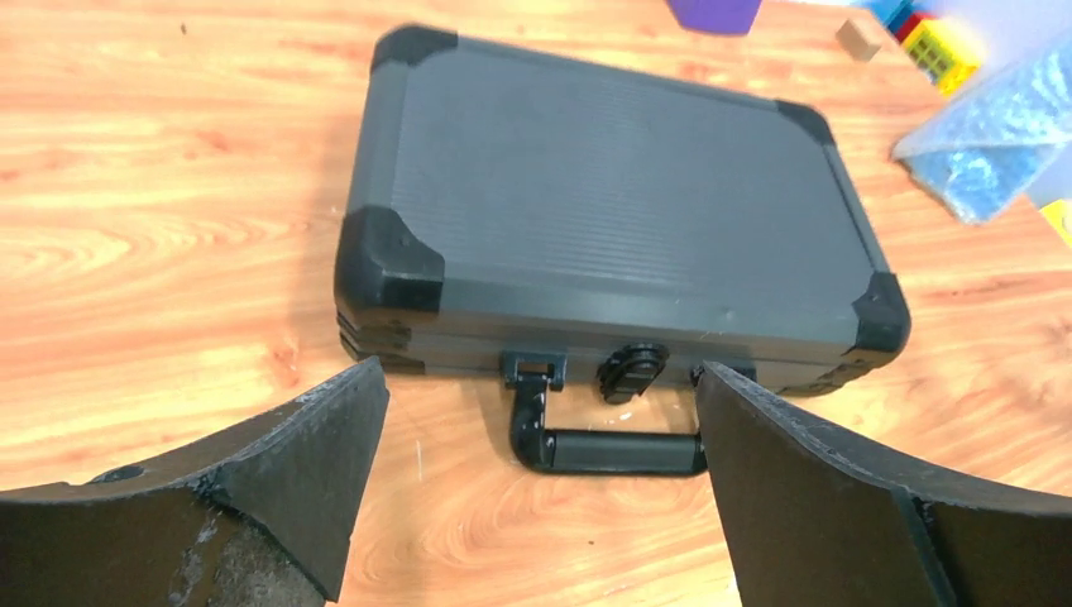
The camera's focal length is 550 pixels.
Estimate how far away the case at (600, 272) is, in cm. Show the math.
True size ≈ 32.1 cm
Edge pixels: (344, 219), (906, 336)
Size in the image = √((906 − 344)² + (336 − 219)²) = 574 px
Depth = focal length × true size / size in the image = 550 × 32.1 / 574 = 30.8 cm
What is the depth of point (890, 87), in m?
0.667
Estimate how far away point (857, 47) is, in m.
0.676
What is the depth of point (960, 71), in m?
0.719
